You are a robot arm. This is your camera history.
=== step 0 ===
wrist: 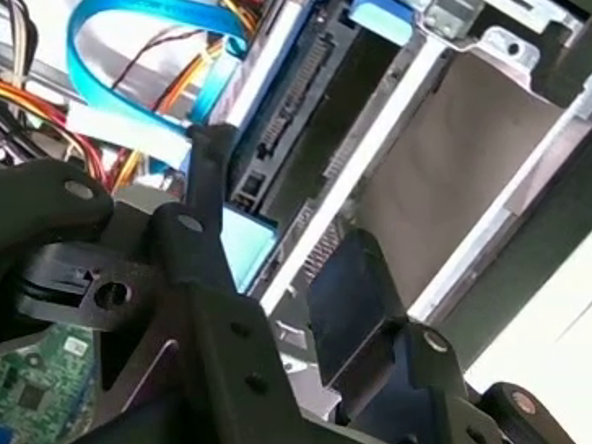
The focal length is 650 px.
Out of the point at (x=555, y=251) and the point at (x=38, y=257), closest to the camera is the point at (x=38, y=257).
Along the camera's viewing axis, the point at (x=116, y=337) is 11.2cm out.
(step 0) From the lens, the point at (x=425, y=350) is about 11.9cm away.
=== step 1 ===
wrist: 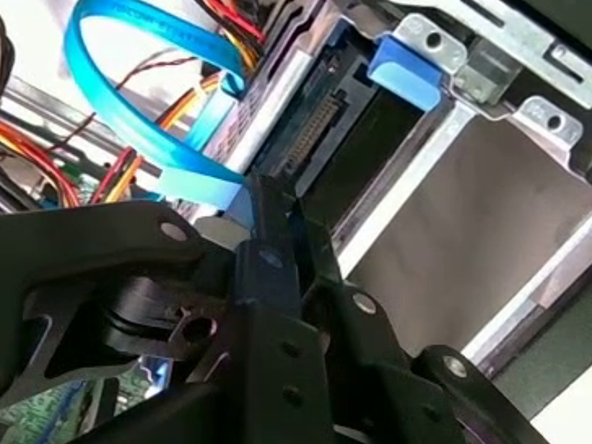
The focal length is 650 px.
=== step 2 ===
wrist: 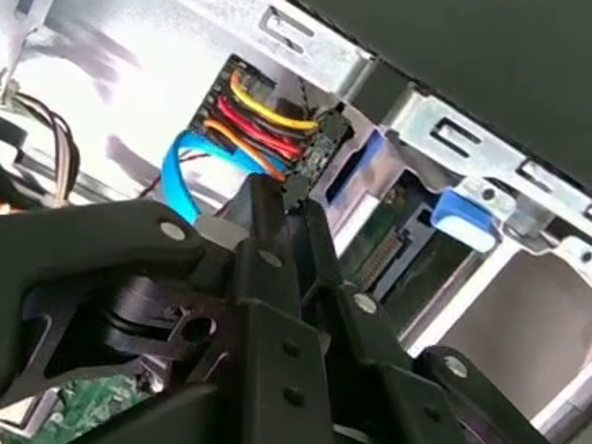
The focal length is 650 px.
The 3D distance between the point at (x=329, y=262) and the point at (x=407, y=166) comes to 5.2cm.
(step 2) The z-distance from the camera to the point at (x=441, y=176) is 17.1cm.
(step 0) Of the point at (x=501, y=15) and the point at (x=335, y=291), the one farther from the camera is the point at (x=501, y=15).
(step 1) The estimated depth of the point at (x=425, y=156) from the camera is 16.4cm.
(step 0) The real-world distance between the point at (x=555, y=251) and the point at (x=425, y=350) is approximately 9.2cm.
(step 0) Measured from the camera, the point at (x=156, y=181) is 29.0cm away.
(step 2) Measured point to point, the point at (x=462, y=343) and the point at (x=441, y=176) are 13.3cm apart.
